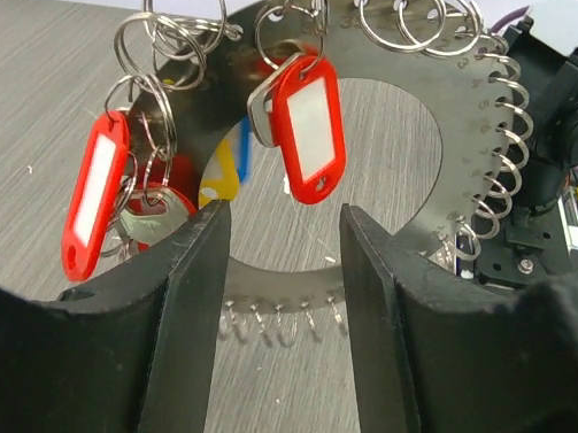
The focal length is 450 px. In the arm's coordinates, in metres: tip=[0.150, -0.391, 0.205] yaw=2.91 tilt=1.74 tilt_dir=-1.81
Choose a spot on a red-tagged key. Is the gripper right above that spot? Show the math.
Red-tagged key: at (107, 151)
Where the gripper would land: (282, 210)
Gap right in the picture ≈ -0.046 m
Gap up in the picture ≈ -0.009 m, after correcting for the viewing angle (in raw pixels, the point is above the landing spot)
Picture right, in the arm's axes = (cos(yaw), sin(yaw)) = (cos(2.91), sin(2.91)) = (-0.973, 0.230)
Picture up, in the arm's axes = (-sin(yaw), cos(yaw)) = (-0.230, -0.973)
Move = gap right × picture right + gap up × picture up = -0.046 × (-0.973, 0.230) + (-0.009) × (-0.230, -0.973) = (0.047, -0.002) m
Goal = tip + move = (0.150, -0.391) + (0.047, -0.002) = (0.197, -0.393) m
Length of the move = √(0.047² + (-0.002)²) = 0.047 m
Lined up (within 0.02 m)? 0.047 ≥ 0.02, so no
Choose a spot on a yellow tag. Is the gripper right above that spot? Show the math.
Yellow tag: at (218, 185)
Where the gripper would land: (282, 210)
Gap right in the picture ≈ -0.019 m
Gap up in the picture ≈ 0.000 m
Picture right, in the arm's axes = (cos(yaw), sin(yaw)) = (cos(2.91), sin(2.91)) = (-0.973, 0.230)
Picture up, in the arm's axes = (-sin(yaw), cos(yaw)) = (-0.230, -0.973)
Move = gap right × picture right + gap up × picture up = -0.019 × (-0.973, 0.230) + 0.000 × (-0.230, -0.973) = (0.018, -0.004) m
Goal = tip + move = (0.150, -0.391) + (0.018, -0.004) = (0.168, -0.395) m
Length of the move = √(0.018² + (-0.004)²) = 0.018 m
Lined up (within 0.02 m)? 0.018 < 0.02, so yes
